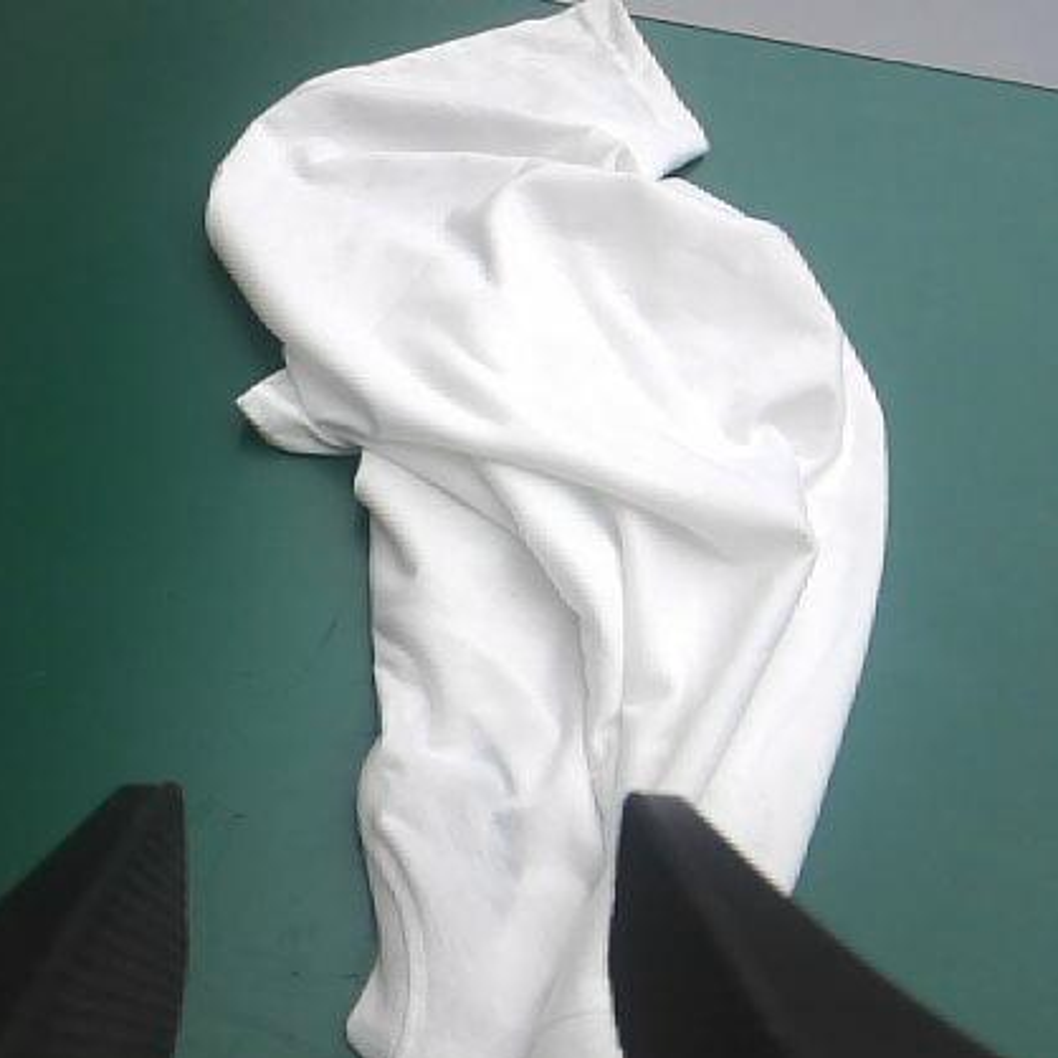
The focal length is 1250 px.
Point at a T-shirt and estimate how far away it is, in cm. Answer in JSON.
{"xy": [593, 456], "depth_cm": 48.5}
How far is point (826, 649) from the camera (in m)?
0.48
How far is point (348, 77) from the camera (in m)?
0.61
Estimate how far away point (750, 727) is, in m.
0.46
